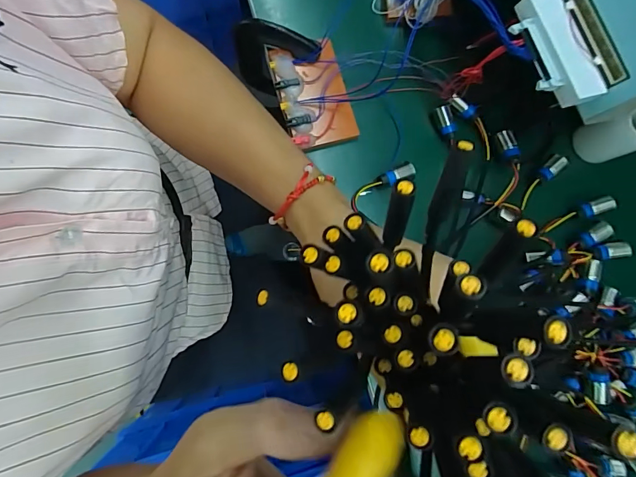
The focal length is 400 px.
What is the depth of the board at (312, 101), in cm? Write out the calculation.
Endpoints: (278, 49), (307, 151)
True span ≈ 11.5 cm
Span in the image = √((307 − 278)² + (151 − 49)²) = 106 px
Depth = focal length × true span / span in the image = 400 × 11.5 / 106 = 43.4 cm
